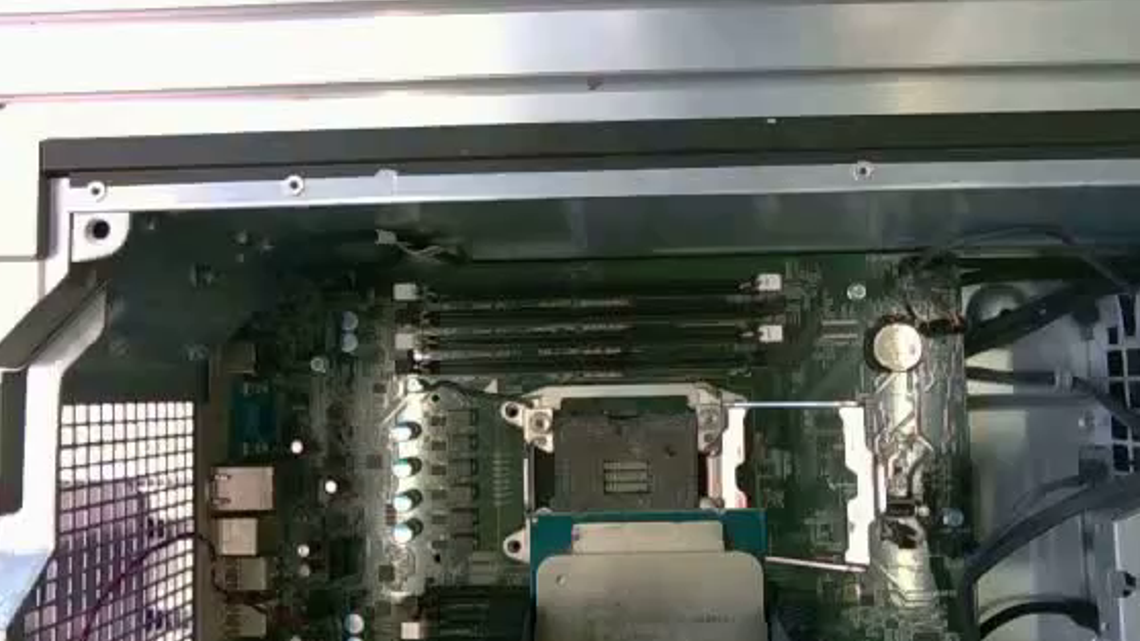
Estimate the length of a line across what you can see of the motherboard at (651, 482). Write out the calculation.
Actual span ≈ 30.1 cm
Opposite edges: (213, 482), (969, 482)
Span in pixels = 969 - 213 = 756 px
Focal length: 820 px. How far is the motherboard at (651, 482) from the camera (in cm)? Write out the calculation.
Distance = focal length · actual span / span in pixels = 820 · 30.1 / 756 = 32.6 cm
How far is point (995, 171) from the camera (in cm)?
19.4
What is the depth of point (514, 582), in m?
0.332
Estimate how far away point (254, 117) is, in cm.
38.2
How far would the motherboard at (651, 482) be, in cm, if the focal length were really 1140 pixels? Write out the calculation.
Distance = focal length · actual span / span in pixels = 1140 · 30.1 / 756 = 45.4 cm
